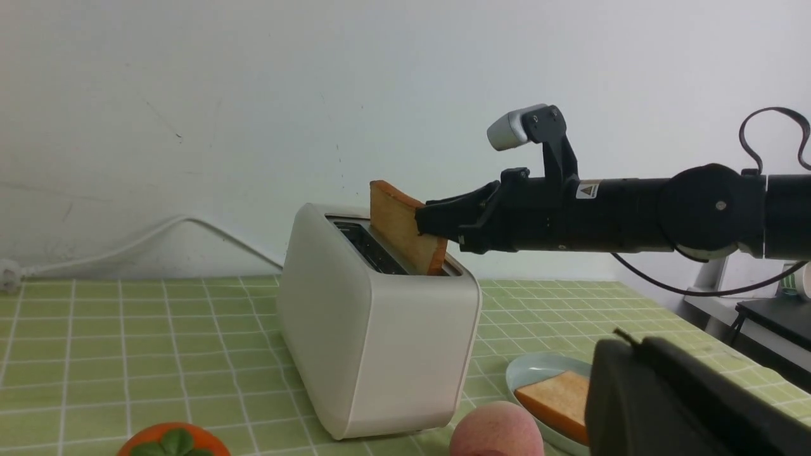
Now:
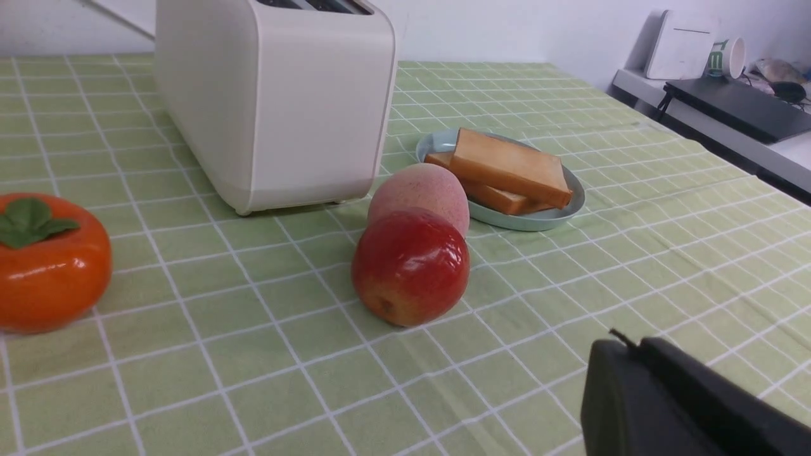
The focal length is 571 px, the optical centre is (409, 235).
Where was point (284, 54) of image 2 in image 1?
[389, 308]
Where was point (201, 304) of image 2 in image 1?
out of view
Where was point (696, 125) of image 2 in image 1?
[773, 346]
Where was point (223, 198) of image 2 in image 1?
[323, 423]
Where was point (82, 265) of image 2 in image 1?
out of view
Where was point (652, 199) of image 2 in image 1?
hidden
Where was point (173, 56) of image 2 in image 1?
[294, 293]
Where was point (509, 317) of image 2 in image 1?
out of view
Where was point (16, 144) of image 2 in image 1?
[160, 364]
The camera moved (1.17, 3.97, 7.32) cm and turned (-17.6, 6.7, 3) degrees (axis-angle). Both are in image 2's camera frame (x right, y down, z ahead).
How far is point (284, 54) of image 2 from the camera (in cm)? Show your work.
Same point in image 1: (389, 308)
Lens distortion: small
With the camera's turn undone = (389, 308) rotated by (17.6, -6.7, -3) degrees = (320, 134)
Parallax in y = 134 - 54 = 80 px
Pixels from centre = 134 - 235 = -101 px
Depth = (focal length · move down - pixels from centre · move ahead) / parallax = (571 · 3.97 - (-101) · 7.32) / 80 = (2266.87 - (-739.32)) / 80 = 3006.19 / 80 = 37.6 cm
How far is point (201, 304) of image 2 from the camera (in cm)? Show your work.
Same point in image 1: out of view, so can't triangulate
Estimated depth ≈ 35.1 cm
